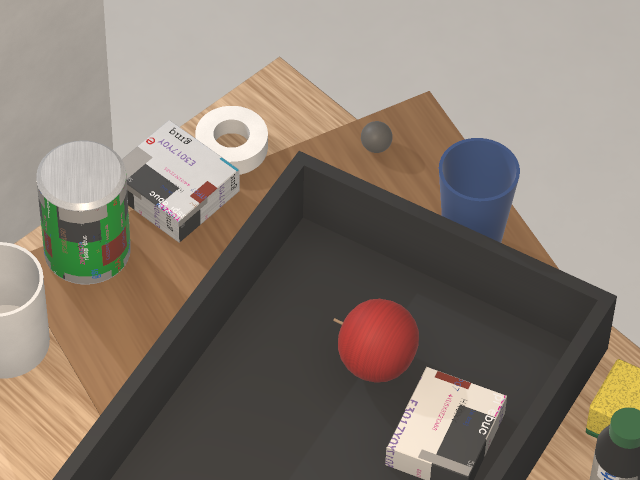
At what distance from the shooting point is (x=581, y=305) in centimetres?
226.0

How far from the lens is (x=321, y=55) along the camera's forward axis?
3550mm

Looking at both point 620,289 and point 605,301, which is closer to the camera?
point 605,301

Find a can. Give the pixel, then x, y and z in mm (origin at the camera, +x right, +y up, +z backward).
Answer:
(84, 212), at (-193, 22, -2252)

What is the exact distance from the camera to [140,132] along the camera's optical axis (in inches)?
136.48

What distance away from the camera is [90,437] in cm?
215.4

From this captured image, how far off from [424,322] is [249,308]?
148 mm

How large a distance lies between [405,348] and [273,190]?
183 mm

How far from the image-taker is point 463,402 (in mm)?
2233

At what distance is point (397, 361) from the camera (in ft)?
7.334

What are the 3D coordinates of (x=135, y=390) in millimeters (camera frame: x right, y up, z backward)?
(-146, -119, -2181)

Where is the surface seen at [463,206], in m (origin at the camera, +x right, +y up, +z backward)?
(0.118, 0.028, -2.271)

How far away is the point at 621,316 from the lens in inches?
130.20

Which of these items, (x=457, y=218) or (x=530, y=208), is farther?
(x=530, y=208)

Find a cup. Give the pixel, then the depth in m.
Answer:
(478,185), 2.337 m

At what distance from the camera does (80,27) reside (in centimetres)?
273.3

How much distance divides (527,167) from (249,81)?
1.020 metres

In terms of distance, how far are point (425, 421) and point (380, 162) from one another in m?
0.296

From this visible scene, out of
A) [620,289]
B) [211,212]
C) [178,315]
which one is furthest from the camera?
[620,289]
